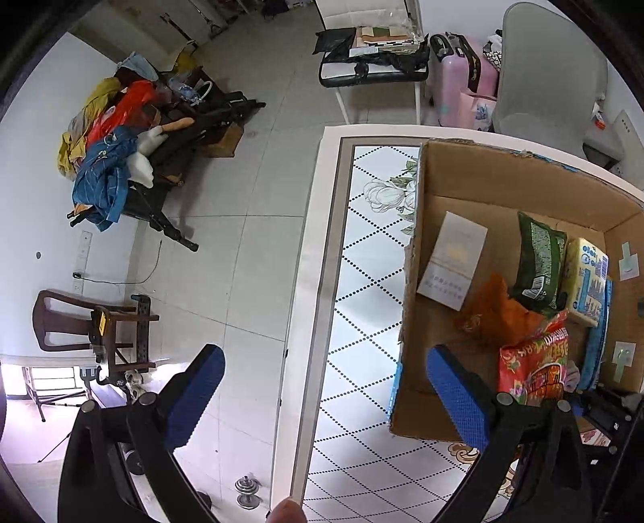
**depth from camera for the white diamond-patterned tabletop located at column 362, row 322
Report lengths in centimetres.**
It's 29.3 centimetres away.

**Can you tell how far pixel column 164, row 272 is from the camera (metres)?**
I'd estimate 1.443 metres.

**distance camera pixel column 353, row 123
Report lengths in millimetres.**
1152 millimetres, roughly.

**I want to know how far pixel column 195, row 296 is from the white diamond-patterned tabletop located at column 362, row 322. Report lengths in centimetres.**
I get 129.7 centimetres.

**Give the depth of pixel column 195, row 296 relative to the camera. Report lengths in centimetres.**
It's about 131.1 centimetres away.

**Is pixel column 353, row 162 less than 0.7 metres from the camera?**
Yes

